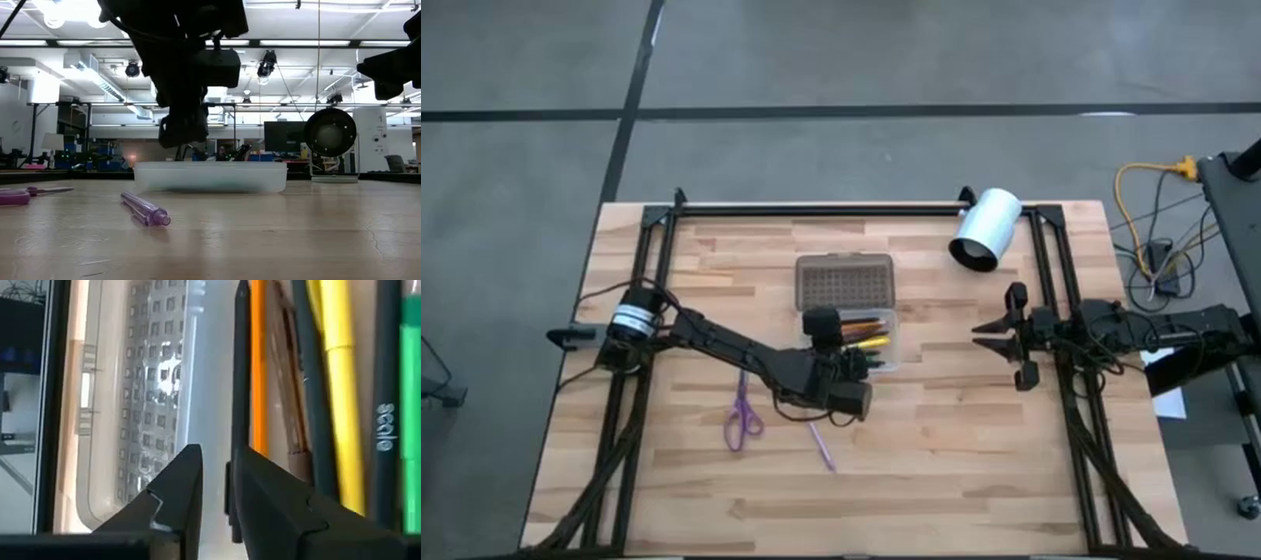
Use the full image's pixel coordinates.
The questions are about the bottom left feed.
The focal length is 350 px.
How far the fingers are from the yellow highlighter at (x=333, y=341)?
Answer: 78 mm.
